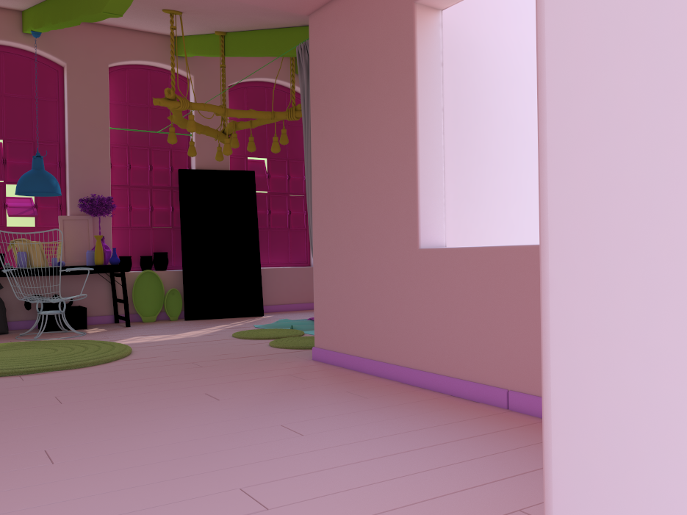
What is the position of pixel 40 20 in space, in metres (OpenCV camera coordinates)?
(-3.30, -2.59, 7.07)

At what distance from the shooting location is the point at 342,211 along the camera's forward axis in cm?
514

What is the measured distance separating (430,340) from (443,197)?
0.98 metres

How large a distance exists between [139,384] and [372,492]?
104 inches

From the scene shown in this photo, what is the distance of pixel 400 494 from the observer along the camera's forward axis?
95.1 inches

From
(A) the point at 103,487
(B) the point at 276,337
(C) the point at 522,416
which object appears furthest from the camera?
(B) the point at 276,337

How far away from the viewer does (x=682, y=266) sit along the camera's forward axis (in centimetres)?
58

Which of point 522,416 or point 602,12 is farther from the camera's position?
point 522,416

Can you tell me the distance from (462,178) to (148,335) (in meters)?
4.48

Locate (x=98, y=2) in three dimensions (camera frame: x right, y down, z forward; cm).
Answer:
(-179, -186, 474)

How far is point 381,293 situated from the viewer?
4715mm

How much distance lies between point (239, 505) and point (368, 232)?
9.17ft

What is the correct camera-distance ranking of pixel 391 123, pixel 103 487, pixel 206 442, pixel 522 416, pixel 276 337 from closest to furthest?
pixel 103 487, pixel 206 442, pixel 522 416, pixel 391 123, pixel 276 337

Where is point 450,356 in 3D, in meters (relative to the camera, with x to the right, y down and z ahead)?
(0.67, 0.62, 4.11)

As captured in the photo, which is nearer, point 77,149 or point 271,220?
point 77,149

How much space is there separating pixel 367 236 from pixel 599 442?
13.8ft

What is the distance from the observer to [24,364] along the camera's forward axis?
522cm

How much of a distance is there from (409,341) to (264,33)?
4124mm

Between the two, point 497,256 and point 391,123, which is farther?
point 391,123

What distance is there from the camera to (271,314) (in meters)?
9.90

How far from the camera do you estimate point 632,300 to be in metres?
0.62

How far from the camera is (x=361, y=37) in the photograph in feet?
16.0

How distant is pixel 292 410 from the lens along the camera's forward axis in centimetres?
376
